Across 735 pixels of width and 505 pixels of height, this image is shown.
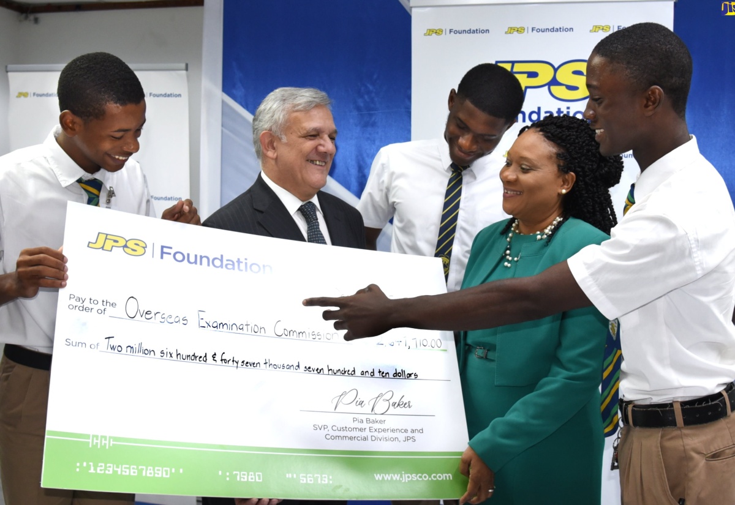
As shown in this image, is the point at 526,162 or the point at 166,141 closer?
the point at 526,162

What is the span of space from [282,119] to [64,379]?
119 centimetres

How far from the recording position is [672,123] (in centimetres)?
191

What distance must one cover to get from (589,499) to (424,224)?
1.48 m

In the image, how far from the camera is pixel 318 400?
205 centimetres

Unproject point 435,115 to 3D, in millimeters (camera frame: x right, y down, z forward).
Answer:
(401, -809, 4039)

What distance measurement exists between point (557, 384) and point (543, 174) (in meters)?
0.70

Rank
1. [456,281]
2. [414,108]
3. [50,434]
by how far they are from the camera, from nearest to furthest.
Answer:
[50,434], [456,281], [414,108]

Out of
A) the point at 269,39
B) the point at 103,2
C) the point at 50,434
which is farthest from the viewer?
the point at 103,2

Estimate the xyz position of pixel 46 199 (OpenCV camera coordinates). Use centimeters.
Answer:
(-108, -18, 231)

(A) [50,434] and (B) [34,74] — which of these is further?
(B) [34,74]

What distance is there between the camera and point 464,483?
2109 mm

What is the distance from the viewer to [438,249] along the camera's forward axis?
10.4ft

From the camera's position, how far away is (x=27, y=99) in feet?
17.5

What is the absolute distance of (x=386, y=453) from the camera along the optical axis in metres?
2.07

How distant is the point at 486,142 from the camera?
10.1ft

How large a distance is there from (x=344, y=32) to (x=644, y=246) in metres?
3.55

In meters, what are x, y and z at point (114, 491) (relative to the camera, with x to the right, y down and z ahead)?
(-0.66, 0.62, 1.78)

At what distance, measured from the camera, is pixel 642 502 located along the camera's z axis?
1.90 meters

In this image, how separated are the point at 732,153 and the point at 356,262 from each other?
10.9 ft

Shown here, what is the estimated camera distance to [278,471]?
6.40ft

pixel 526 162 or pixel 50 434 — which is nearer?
pixel 50 434

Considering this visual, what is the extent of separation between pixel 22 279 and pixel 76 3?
15.9 feet
